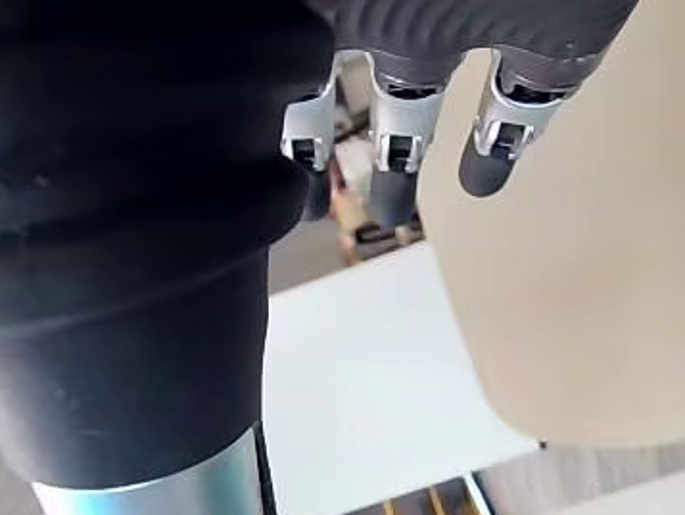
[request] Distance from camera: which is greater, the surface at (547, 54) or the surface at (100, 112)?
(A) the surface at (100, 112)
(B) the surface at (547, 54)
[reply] (B)
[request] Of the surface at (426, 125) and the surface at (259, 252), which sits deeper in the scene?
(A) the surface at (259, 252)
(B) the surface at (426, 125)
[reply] (B)
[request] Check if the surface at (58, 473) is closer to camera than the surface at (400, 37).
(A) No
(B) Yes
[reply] (B)
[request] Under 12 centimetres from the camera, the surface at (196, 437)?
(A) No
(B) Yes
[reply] (B)
